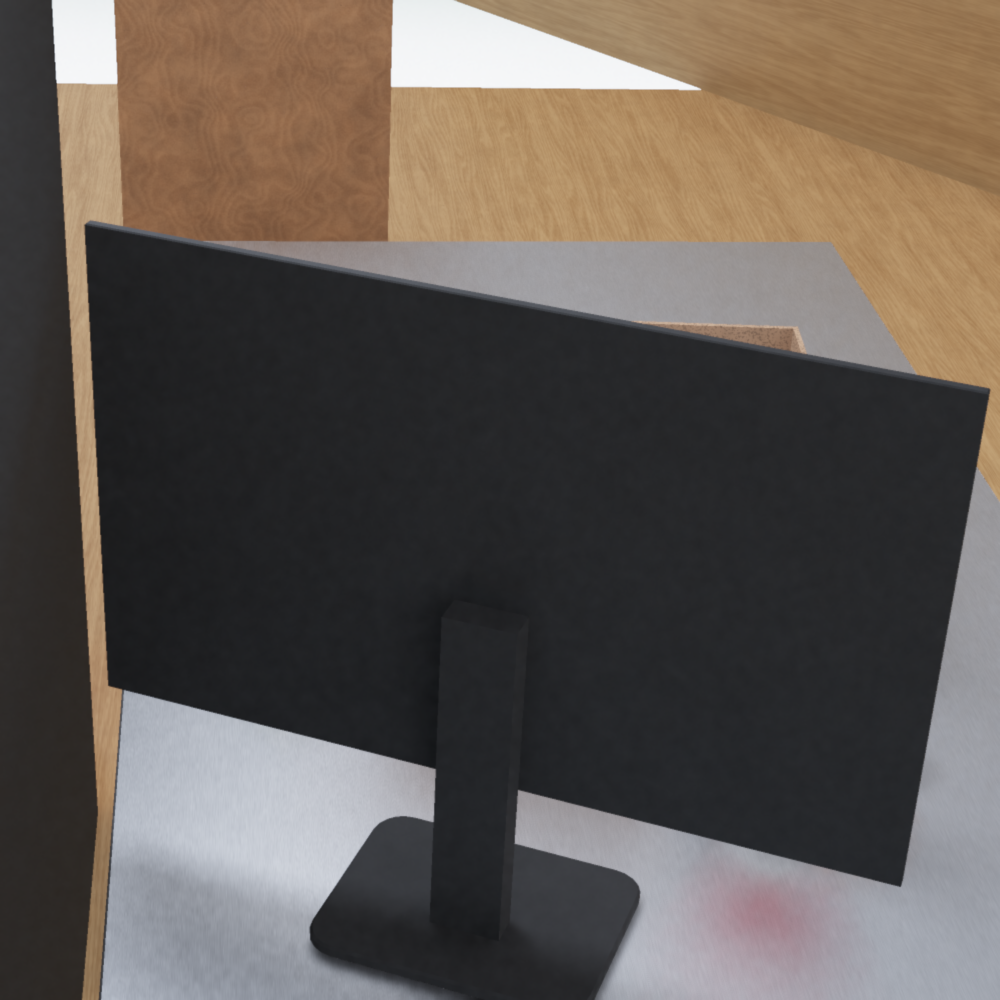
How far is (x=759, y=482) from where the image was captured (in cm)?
134.8

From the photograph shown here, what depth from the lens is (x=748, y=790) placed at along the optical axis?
4.787 feet

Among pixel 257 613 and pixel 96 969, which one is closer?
pixel 257 613

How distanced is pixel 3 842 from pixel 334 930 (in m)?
0.499

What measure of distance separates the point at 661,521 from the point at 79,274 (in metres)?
3.749

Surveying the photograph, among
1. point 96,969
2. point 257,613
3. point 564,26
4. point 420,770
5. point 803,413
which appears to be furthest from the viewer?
point 564,26

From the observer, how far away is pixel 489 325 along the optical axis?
1363 mm

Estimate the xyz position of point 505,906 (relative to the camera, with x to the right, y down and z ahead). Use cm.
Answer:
(0.4, 30.1, 156.2)

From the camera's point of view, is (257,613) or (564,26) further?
(564,26)

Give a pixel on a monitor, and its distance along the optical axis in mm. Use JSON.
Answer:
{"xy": [524, 578], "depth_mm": 1443}

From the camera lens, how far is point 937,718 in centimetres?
186.3

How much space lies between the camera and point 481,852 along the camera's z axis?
5.023ft

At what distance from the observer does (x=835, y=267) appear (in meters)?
2.762

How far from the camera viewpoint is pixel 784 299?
266.1 centimetres

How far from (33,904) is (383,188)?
1402mm

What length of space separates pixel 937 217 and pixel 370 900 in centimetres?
424.4

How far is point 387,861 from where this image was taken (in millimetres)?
1639

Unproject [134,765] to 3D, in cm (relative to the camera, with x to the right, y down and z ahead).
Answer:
(-30.3, 22.0, 174.8)
